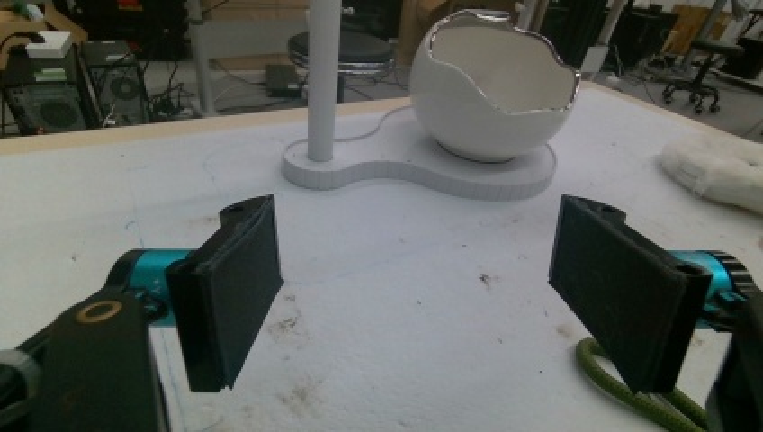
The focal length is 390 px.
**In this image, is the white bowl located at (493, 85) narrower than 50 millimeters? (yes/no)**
No.

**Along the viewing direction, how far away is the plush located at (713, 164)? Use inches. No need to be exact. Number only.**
15

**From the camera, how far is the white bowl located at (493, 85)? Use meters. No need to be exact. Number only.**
0.37

